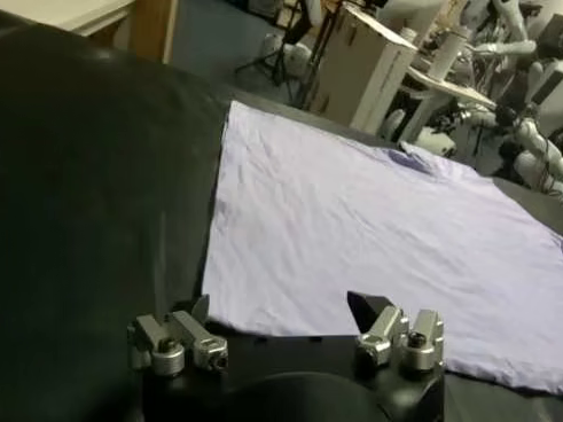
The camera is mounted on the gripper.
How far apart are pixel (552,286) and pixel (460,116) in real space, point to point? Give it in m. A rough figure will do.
2.00 m.

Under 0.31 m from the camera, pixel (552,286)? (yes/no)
No.

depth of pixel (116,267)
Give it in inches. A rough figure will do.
11 in.

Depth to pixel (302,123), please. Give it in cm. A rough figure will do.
63 cm.

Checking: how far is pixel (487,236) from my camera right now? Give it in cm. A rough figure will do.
54 cm.

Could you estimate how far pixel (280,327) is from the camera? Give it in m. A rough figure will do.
0.28 m.

